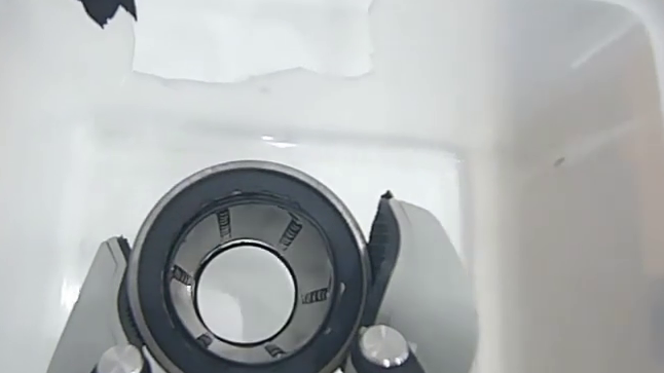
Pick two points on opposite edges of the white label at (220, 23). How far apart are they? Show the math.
Actual span ≈ 6.9 cm
Opposite edges: (138, 19), (369, 32)
Apparent span = √((369 - 138)² + (32 - 19)²) = 231 px
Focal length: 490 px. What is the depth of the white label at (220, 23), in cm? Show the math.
Depth = focal length × actual span / apparent span = 490 × 6.9 / 231 = 14.6 cm
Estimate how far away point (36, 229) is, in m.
0.192
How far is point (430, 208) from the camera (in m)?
0.212
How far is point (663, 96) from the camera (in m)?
0.123
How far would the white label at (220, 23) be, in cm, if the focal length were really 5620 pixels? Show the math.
Depth = focal length × actual span / apparent span = 5620 × 6.9 / 231 = 167.9 cm
